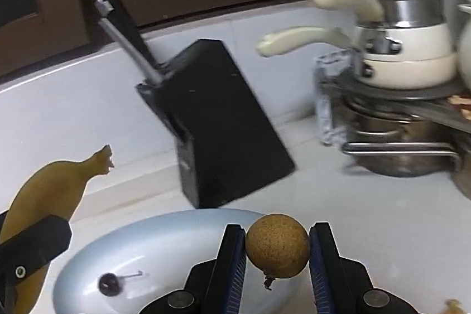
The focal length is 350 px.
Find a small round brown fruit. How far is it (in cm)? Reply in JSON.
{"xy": [275, 238], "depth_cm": 11.0}
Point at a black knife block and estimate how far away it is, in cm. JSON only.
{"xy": [229, 148], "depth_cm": 47.1}
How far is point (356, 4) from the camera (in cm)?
35.9
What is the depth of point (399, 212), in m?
0.42
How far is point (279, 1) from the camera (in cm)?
61.5
